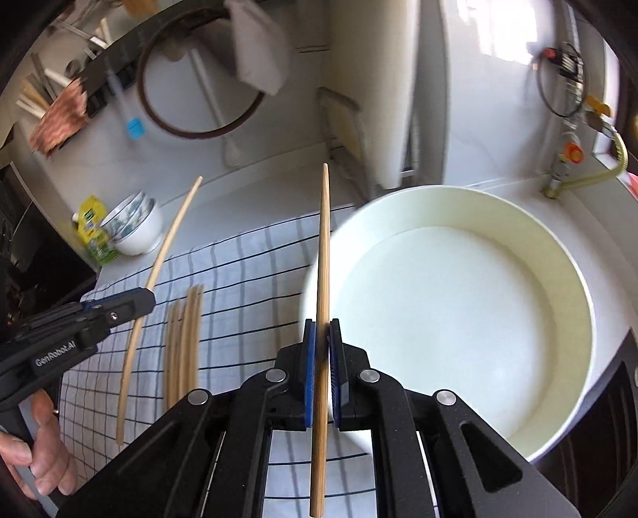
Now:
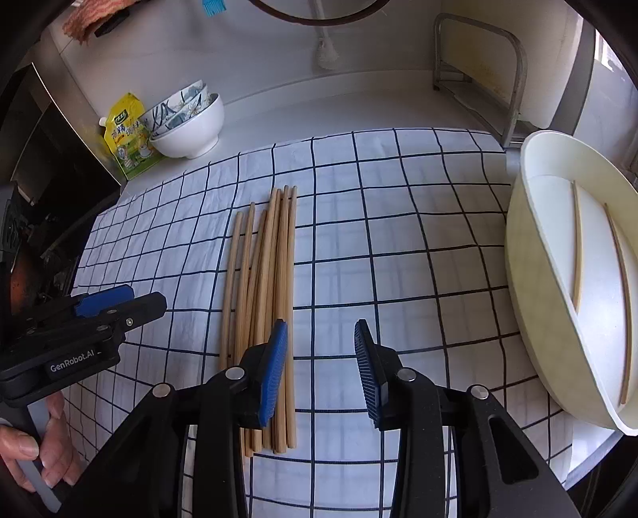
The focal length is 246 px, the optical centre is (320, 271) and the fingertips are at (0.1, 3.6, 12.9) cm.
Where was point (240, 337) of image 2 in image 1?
[171, 386]
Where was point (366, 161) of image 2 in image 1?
[246, 258]
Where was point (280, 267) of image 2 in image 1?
[191, 343]
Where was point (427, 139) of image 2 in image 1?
[291, 230]
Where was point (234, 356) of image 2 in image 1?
[168, 397]
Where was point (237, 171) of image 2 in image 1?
[170, 271]
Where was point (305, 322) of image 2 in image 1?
[205, 377]
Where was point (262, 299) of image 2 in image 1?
[181, 364]
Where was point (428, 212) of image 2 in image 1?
[284, 295]
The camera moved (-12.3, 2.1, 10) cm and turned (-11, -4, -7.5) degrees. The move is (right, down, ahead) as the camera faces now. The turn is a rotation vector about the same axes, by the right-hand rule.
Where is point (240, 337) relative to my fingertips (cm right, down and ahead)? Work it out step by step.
In image 1: (171, 386)
Lens distortion: too large to triangulate
Depth ~ 17.5 cm
Right of the camera ~ -6.1 cm
Down from the camera ~ 5.0 cm
From the fingertips = (right, down, depth) - fingertips = (-6.1, 5.0, 17.5) - (0.1, 3.6, 12.9) = (-6.2, 1.4, 4.6) cm
Would the fingertips close on that exact spot? no
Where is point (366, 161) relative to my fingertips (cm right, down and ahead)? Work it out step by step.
In image 1: (246, 258)
Lens distortion: too large to triangulate
Depth ~ 24.1 cm
Right of the camera ~ 4.9 cm
Down from the camera ~ -11.9 cm
From the fingertips = (right, down, depth) - fingertips = (4.9, -11.9, 24.1) - (0.1, 3.6, 12.9) = (4.8, -15.5, 11.2) cm
Would the fingertips close on that exact spot? no
